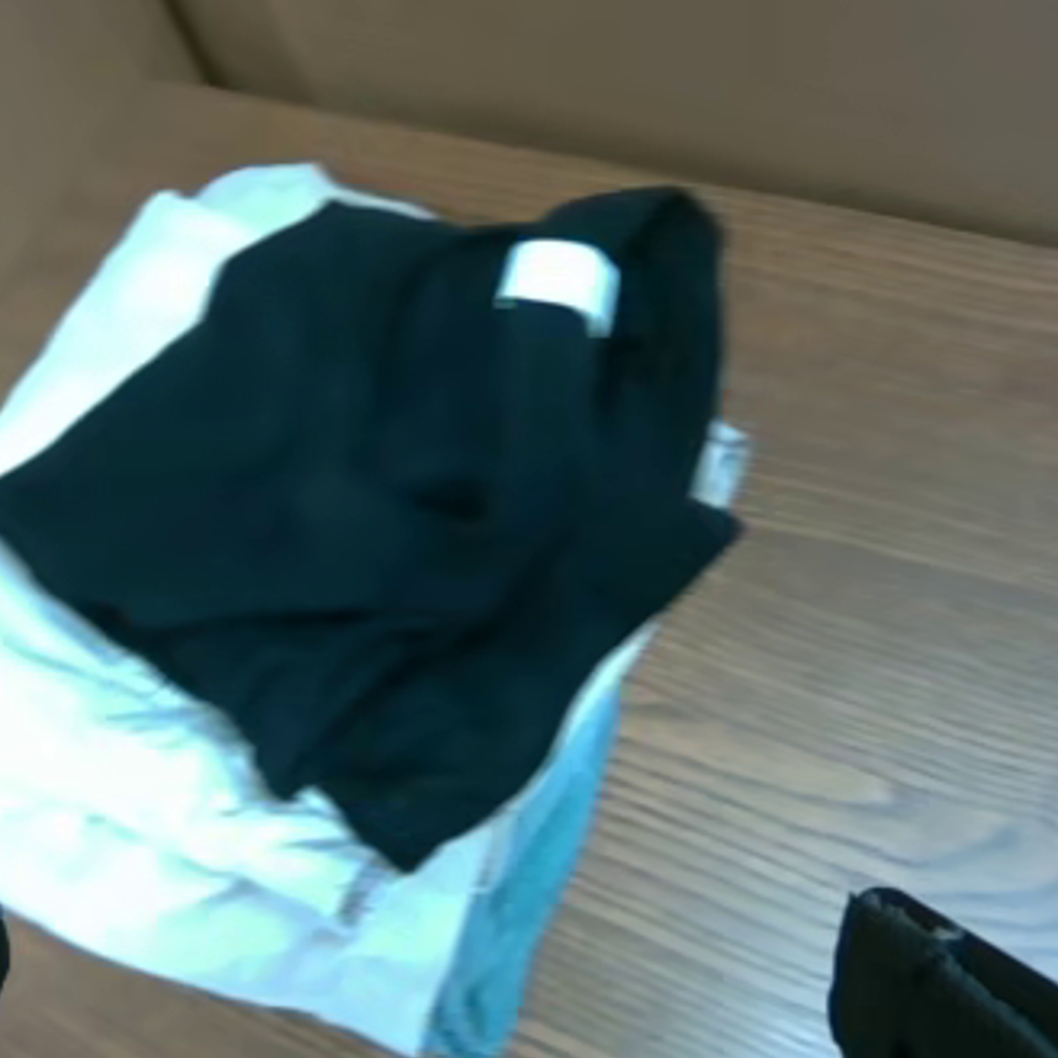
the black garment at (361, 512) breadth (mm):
224
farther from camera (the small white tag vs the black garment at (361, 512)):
small white tag
